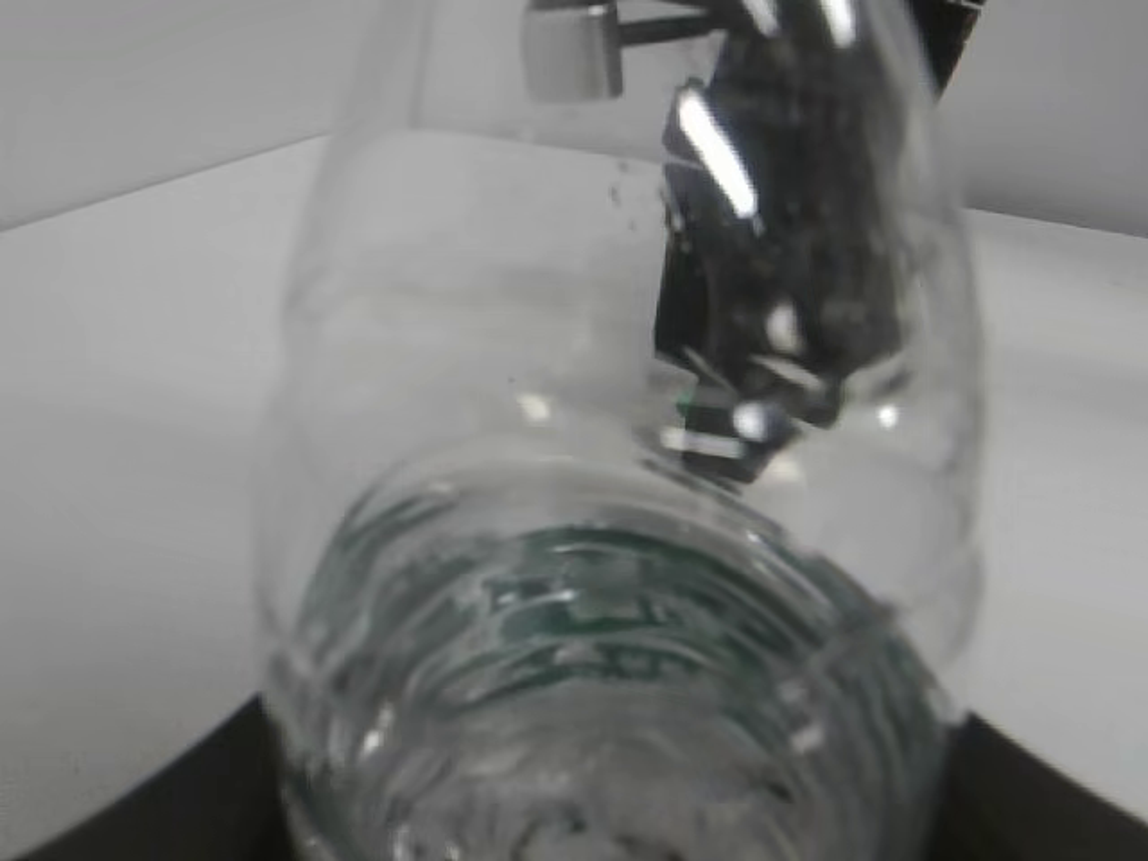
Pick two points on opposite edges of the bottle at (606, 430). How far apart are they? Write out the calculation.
Real span ≈ 25.5 cm
Edge pixels: (266, 430), (980, 430)
Span in the image = 980 - 266 = 714 px
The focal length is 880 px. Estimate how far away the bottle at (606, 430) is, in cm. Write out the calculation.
Distance = focal length × real span / span in the image = 880 × 25.5 / 714 = 31.4 cm
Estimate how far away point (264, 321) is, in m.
0.357
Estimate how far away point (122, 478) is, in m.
0.258
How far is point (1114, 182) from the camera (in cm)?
57.0
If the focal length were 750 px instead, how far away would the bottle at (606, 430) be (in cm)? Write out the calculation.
Distance = focal length × real span / span in the image = 750 × 25.5 / 714 = 26.8 cm
